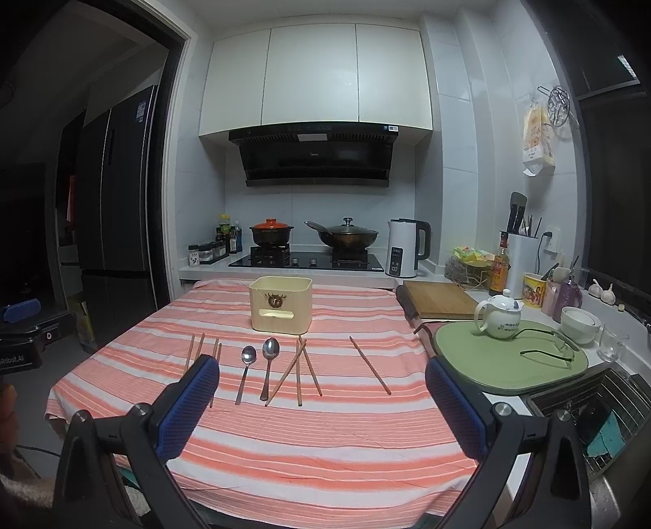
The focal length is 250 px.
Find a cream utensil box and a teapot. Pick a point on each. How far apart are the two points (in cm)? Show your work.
Cream utensil box: at (281, 302), depth ~ 65.1 cm
Teapot: at (503, 311), depth ~ 44.4 cm
Difference across the image ~ 50.7 cm
Depth difference = 65.1 - 44.4 = 20.7 cm
Straight-line distance = sqrt(difference across the image**2 + depth difference**2) = sqrt(50.7**2 + 20.7**2) = 54.8 cm
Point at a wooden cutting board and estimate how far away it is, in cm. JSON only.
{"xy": [435, 300], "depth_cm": 70.9}
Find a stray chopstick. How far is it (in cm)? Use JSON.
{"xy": [378, 377], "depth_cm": 48.7}
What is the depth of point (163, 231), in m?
1.01
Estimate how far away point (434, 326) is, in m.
0.57
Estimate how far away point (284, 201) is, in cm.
156.7
